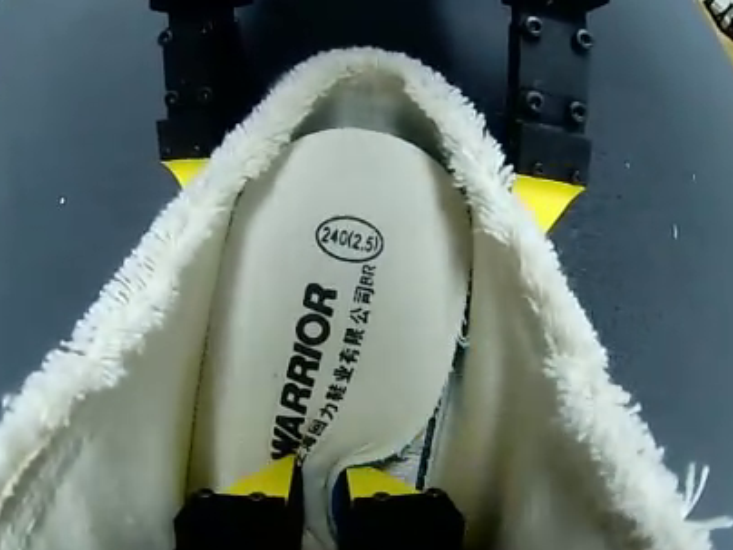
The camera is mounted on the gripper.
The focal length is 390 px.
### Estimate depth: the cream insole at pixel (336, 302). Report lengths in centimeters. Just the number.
9.8

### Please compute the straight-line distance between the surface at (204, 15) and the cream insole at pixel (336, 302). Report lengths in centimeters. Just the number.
9.1

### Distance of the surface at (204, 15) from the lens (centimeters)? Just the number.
8.4

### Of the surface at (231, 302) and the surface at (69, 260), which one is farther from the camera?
surface at (69, 260)

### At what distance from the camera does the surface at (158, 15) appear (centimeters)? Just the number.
14.7

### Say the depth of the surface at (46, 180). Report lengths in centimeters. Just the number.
13.1

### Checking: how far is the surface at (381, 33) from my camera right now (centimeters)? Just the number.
14.0

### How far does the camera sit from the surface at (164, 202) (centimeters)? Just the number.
12.7

